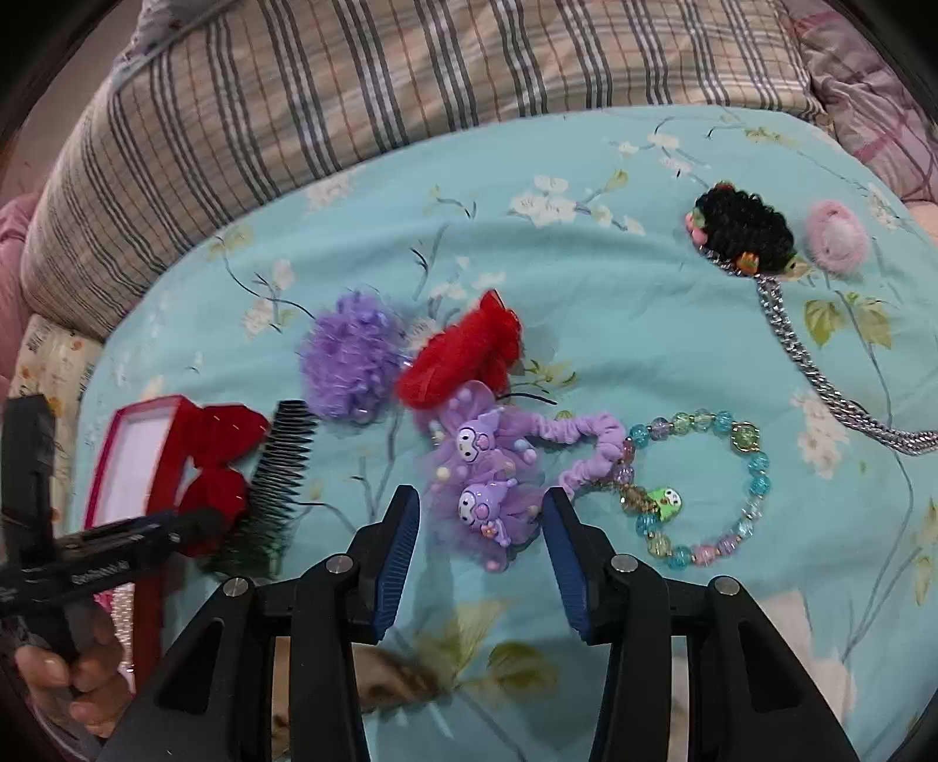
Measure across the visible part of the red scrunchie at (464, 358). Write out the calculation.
True span ≈ 5.8 cm
Edges: (414, 409), (520, 322)
Apparent span = √((520 − 414)² + (409 − 322)²) = 137 px
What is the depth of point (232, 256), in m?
0.298
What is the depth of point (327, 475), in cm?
18.5
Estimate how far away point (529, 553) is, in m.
0.125
